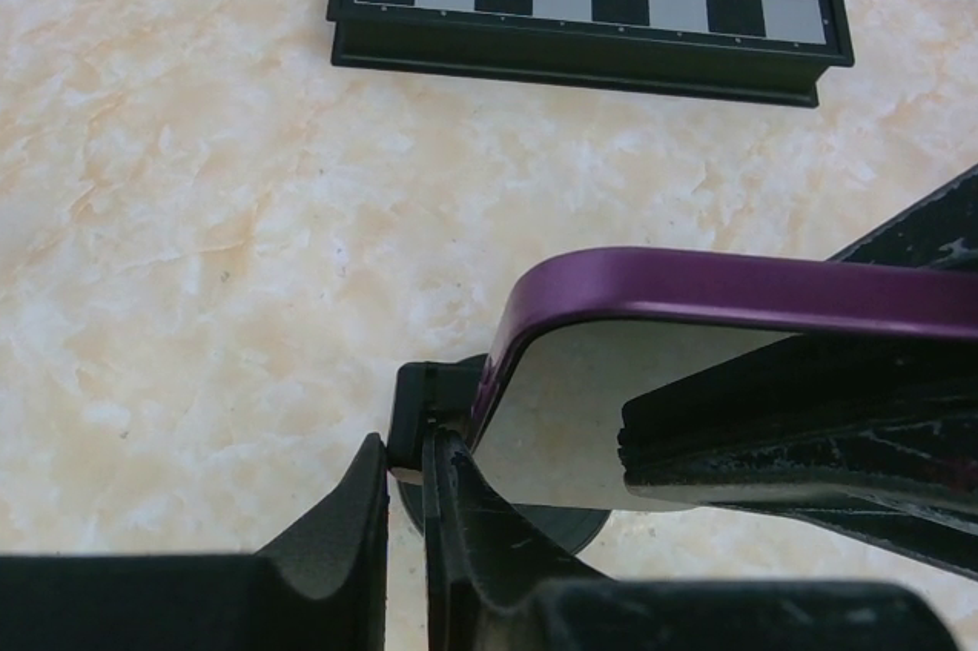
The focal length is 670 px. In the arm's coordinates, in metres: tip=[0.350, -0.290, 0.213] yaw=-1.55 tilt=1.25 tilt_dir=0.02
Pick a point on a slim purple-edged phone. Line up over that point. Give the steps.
Slim purple-edged phone: pixel (625, 318)
Spot straight below the gripper: (417, 447)
Offset right in the image: about 0.019 m
Offset up in the image: about -0.008 m (as if seen from straight overhead; perspective puts the point's pixel above the landing spot)
Image right, in the arm's axes = (cos(yaw), sin(yaw)) = (cos(-1.55), sin(-1.55)) = (0.021, -1.000)
Image up, in the arm's axes = (-sin(yaw), cos(yaw)) = (1.000, 0.021)
Move = offset right * image right + offset up * image up = 0.019 * (0.021, -1.000) + (-0.008) * (1.000, 0.021) = (-0.008, -0.019) m
Goal = tip + move = (0.350, -0.290) + (-0.008, -0.019) = (0.342, -0.309) m
Length of the move = sqrt((-0.008)^2 + (-0.019)^2) = 0.021 m
Lined up to begin with (within 0.02 m)? 0.021 >= 0.02, so no
